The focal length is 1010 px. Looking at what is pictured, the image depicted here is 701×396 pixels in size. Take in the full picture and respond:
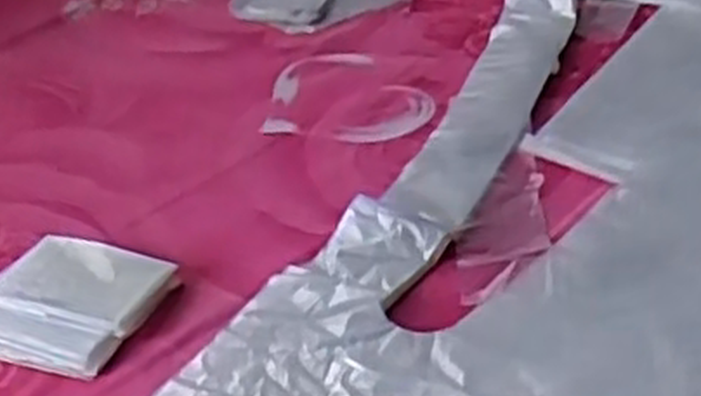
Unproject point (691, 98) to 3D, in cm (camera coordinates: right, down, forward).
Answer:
(20.9, -6.1, 62.8)

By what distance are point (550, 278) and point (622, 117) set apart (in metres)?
0.16

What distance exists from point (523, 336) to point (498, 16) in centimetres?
35.8

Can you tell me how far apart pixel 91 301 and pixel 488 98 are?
30.3 cm

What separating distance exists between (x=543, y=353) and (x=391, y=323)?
0.243 ft

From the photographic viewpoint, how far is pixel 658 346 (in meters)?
0.48

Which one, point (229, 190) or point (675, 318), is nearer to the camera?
point (675, 318)

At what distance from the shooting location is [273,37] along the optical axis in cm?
76.5

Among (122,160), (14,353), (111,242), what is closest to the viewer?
(14,353)

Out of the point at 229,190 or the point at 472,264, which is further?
the point at 229,190

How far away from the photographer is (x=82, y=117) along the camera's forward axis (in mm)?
695

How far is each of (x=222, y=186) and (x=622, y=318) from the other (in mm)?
248

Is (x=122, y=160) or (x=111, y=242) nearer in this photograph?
(x=111, y=242)

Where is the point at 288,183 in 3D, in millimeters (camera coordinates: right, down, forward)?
(-37, -9, 609)

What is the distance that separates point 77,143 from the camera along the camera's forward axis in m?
0.66

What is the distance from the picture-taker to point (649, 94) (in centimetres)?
65.3

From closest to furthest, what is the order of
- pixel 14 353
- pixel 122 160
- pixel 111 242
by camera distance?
pixel 14 353, pixel 111 242, pixel 122 160

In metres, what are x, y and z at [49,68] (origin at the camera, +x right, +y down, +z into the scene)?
(-0.225, -0.097, 0.748)

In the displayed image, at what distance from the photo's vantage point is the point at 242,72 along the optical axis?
2.413 ft

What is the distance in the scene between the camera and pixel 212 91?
71.8 centimetres

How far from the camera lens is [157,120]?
2.260ft

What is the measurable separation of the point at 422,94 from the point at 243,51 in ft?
0.50

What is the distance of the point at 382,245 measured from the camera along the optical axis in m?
0.54
